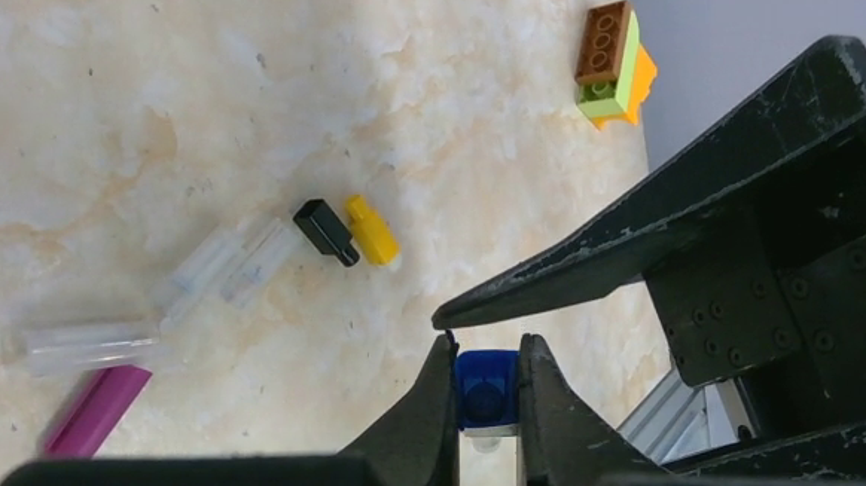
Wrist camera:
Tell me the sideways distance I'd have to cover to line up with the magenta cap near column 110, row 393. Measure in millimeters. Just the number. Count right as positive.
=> -128
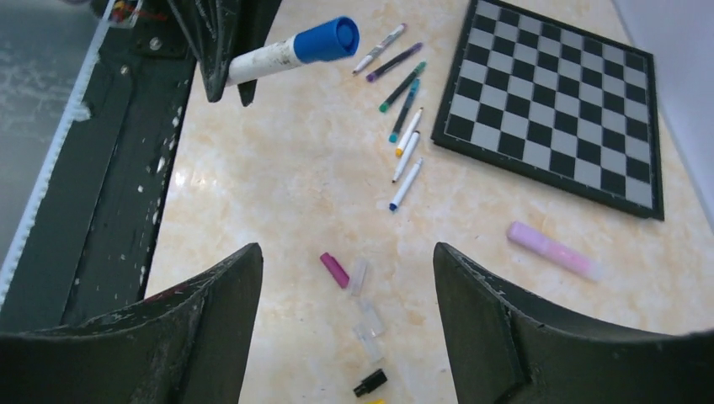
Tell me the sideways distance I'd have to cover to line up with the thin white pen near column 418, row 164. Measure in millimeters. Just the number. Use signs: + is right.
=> +81
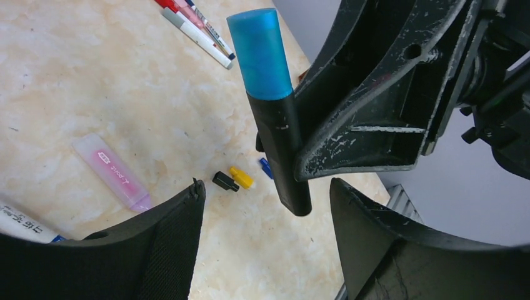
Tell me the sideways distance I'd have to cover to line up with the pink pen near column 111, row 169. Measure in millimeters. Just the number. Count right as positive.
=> -149
